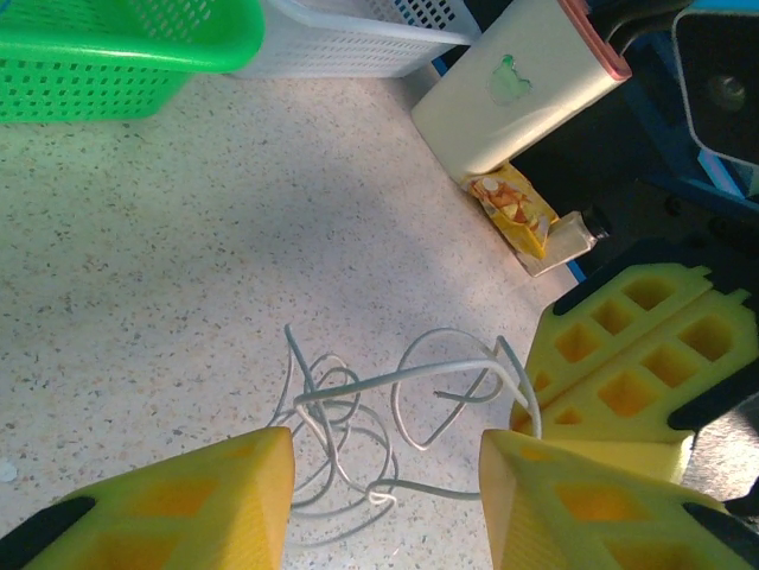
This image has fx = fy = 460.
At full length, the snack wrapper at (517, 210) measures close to 10.6 centimeters.
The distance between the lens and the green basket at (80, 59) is 20.2 centimeters.
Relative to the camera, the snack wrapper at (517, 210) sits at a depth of 54.7 centimeters.
